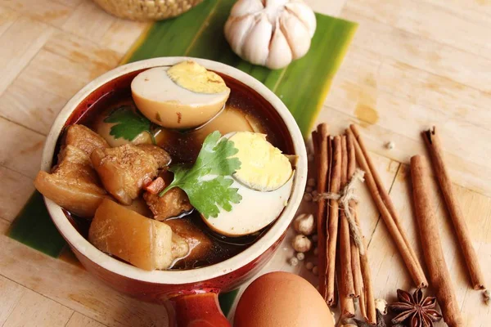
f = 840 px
In camera coordinates, the stewed meat chunk near (128, 168) has a depth of 423 millimeters.
From where the picture was taken, the bundle of cinnamon sticks near (340, 226) is about 501 millimeters away.
The braised pork belly piece near (135, 237) is at a depth of 406 millimeters.
Straight-line distance, the cinnamon stick near (356, 257) to the stewed meat chunk near (128, 168): 149 millimeters.
Along the camera's viewing axis, the cinnamon stick near (356, 257) is 488 millimeters out.
Straight-line distance, the braised pork belly piece near (135, 237) to the coriander sprig near (209, 176): 52 millimeters.
Seen from the camera, point (326, 212) lies at a depth of 506 millimeters.
The boiled egg half near (255, 186) has a depth from the camera of 434 millimeters.
